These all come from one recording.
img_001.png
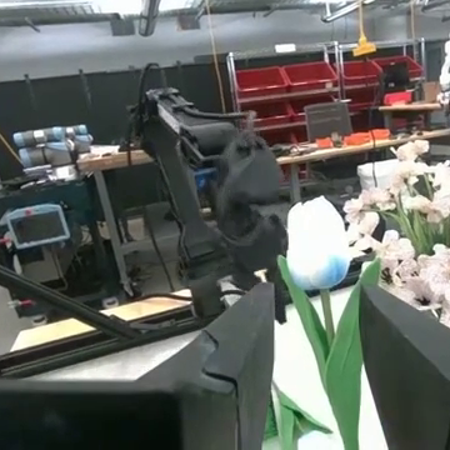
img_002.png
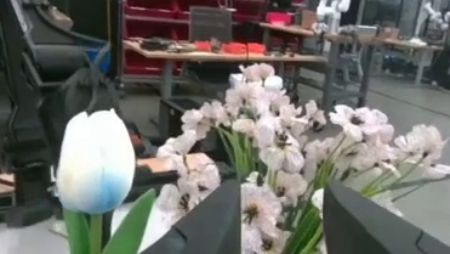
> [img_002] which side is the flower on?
Left
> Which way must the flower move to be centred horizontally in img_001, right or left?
Left
